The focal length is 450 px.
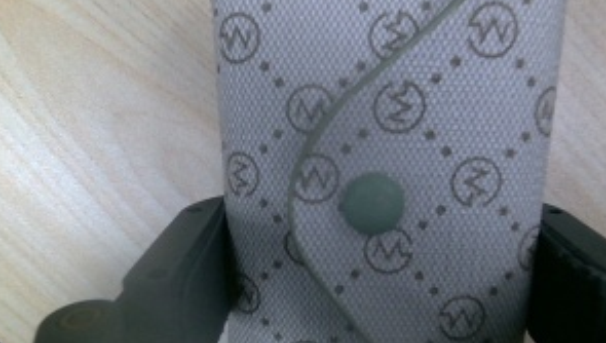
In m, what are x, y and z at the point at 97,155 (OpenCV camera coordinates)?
(-0.049, -0.004, 0.110)

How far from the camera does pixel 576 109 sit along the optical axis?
0.311 ft

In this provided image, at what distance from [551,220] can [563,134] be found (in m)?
0.027

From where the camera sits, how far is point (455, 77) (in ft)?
0.203

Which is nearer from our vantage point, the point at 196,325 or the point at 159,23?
the point at 196,325

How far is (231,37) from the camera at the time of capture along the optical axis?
7.0cm

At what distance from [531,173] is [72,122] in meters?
0.100

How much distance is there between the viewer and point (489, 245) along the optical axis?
66 mm

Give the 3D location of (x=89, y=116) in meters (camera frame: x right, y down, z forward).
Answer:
(-0.050, -0.013, 0.109)

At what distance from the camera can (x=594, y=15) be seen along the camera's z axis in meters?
0.091

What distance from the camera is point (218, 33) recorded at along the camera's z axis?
0.072 m

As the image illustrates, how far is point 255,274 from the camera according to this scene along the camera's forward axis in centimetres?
7.6

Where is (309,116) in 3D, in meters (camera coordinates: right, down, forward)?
(0.001, -0.008, 0.068)

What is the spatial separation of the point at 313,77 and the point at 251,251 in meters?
0.030

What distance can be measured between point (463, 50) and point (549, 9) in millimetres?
13

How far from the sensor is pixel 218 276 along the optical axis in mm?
80

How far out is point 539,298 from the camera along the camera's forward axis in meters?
0.078

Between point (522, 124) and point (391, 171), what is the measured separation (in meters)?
0.020

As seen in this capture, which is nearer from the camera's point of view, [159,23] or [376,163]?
[376,163]

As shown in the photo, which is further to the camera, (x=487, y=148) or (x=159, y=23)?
(x=159, y=23)
